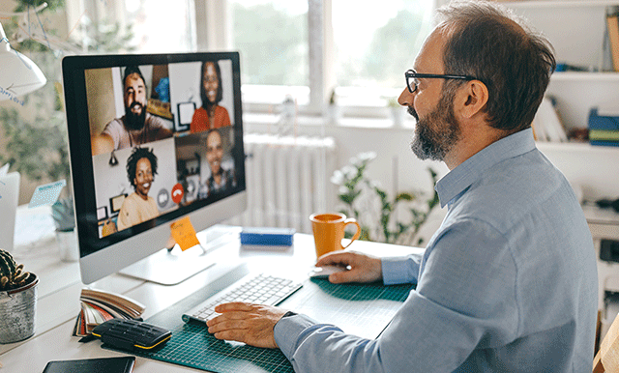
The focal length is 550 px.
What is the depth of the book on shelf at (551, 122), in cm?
249.4
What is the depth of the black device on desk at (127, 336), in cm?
99.5
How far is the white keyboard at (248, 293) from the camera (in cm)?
118.8
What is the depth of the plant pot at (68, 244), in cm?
141.7
